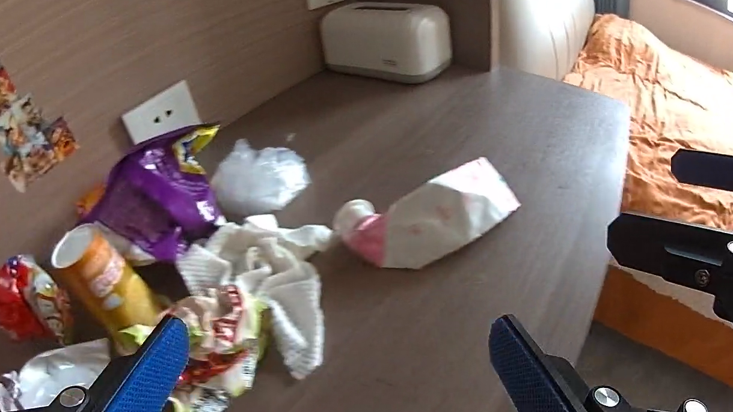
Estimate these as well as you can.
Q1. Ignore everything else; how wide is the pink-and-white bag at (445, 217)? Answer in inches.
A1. It measures about 1.9 inches.

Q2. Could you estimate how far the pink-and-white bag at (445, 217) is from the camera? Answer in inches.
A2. Estimated at 9.2 inches.

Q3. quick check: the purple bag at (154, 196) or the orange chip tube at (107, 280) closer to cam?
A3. The orange chip tube is nearer.

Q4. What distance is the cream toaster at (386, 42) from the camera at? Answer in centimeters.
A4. Estimated at 43.1 centimeters.

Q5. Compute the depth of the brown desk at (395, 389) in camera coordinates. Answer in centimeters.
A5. Estimated at 18.3 centimeters.

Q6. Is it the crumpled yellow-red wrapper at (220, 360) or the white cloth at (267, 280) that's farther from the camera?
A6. The white cloth, by depth.

